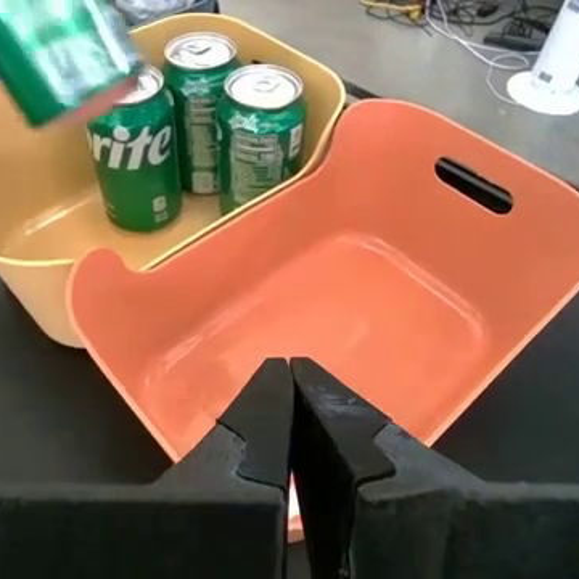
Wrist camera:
the green soda can at (55, 42) forward distance from tips along the tool axis - 17 cm
the orange bin at (369, 275) forward distance from tips along the tool axis - 29 cm
vertical error from the tool axis to the green soda can at (55, 42), wrist view - up: 8 cm
the orange bin at (369, 275) left-right relation to gripper - right
